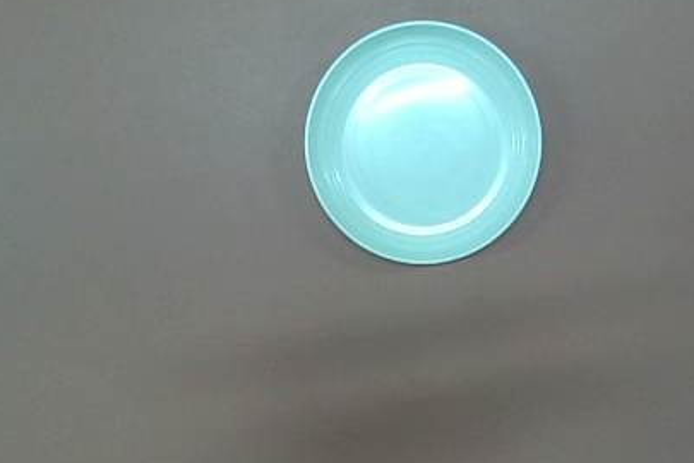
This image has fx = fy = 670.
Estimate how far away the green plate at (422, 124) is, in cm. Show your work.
Actual size ≈ 19.8 cm
Edges: (423, 21), (423, 263)
Size in the image = 263 - 21 = 242 px
Distance from the camera = focal length * actual size / size in the image = 670 * 19.8 / 242 = 54.8 cm
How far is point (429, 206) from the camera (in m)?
0.586
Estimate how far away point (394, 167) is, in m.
0.578
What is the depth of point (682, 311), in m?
0.616
